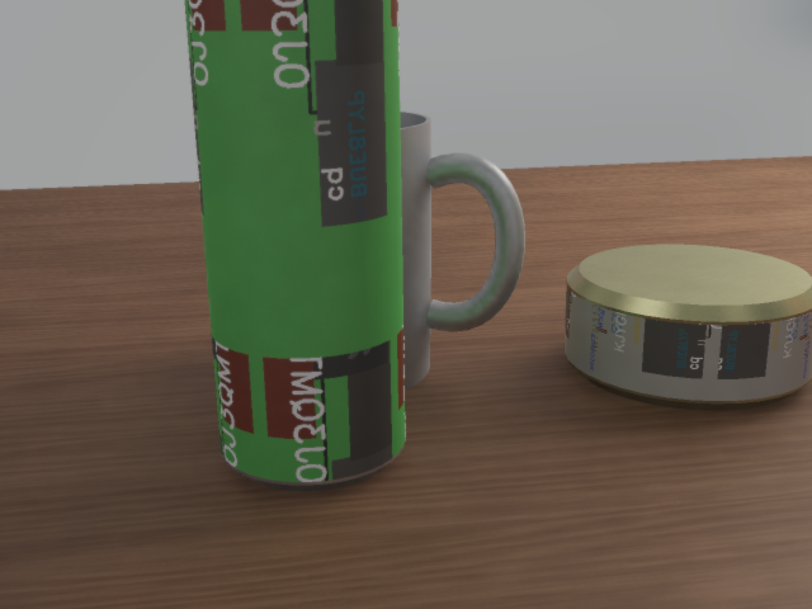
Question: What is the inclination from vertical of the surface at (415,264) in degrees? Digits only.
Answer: 1

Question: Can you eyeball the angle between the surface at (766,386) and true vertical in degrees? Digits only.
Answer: 0

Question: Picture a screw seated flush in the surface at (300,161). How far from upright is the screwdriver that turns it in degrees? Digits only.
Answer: 90

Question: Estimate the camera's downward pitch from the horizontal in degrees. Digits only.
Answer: 18

